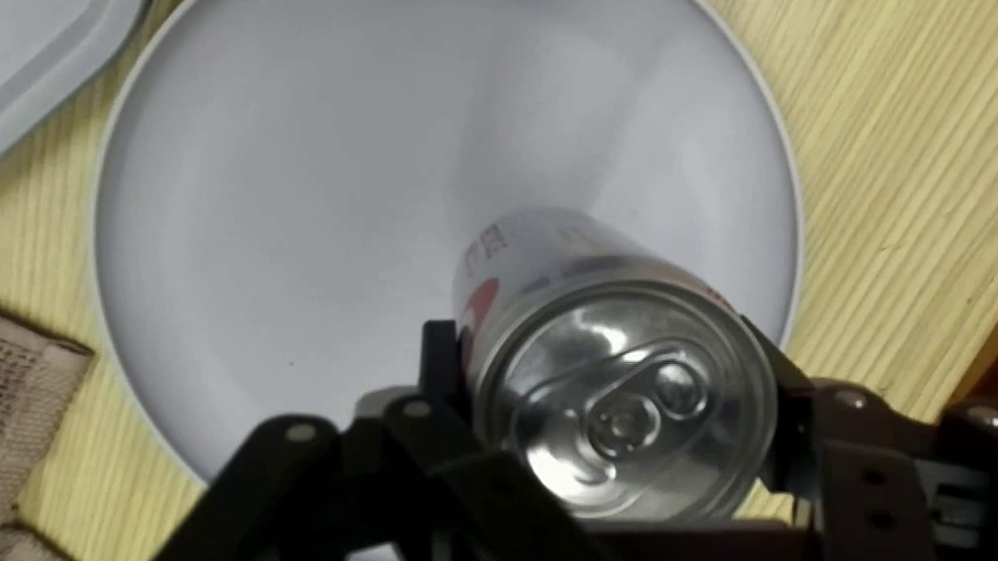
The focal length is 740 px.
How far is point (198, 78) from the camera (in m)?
0.261
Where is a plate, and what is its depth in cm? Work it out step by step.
Location: (410, 79)
Edges: (93, 242), (761, 80)
Apparent size = sqrt((761 - 93)^2 + (242 - 80)^2) = 687 px
True size: about 24.9 cm
Distance = focal length * true size / apparent size = 740 * 24.9 / 687 = 26.8 cm
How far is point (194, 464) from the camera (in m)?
0.302
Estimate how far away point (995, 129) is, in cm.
28.1
